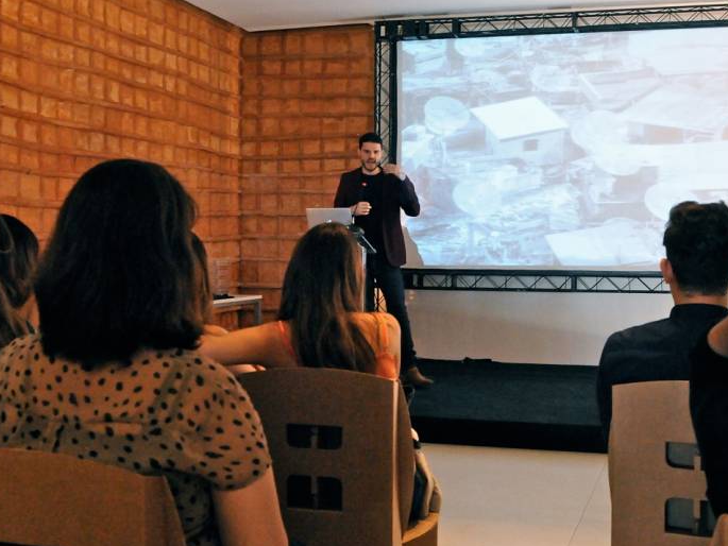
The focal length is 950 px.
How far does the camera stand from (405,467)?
2.00m

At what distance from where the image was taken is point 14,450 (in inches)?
48.3

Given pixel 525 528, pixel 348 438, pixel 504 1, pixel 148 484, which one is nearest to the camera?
pixel 148 484

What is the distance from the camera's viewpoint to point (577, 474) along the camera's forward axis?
4.51 m

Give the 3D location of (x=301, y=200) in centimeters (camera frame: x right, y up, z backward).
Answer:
(-50, 59, -764)

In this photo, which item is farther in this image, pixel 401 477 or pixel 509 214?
pixel 509 214

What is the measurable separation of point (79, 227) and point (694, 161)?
614 cm

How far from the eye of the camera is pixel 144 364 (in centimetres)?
134

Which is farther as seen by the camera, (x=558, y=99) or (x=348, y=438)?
(x=558, y=99)

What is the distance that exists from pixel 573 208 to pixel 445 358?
5.08 feet

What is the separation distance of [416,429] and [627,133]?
3024 millimetres

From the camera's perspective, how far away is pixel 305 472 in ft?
6.46

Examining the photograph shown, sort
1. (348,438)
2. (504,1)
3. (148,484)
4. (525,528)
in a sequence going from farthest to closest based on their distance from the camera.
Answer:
(504,1), (525,528), (348,438), (148,484)

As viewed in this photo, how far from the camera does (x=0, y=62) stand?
5.15 metres

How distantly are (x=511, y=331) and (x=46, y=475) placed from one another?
6.30 meters

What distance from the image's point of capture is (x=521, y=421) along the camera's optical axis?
16.6 ft

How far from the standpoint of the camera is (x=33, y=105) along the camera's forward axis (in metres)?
5.41

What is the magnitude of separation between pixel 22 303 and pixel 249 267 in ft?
19.1

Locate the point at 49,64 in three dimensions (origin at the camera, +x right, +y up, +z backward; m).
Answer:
(-1.83, 1.22, -5.53)

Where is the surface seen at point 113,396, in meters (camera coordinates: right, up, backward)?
(-0.35, -0.17, -1.34)

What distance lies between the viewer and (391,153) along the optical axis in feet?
24.3

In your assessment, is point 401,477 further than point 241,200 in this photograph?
No

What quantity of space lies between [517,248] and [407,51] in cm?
176
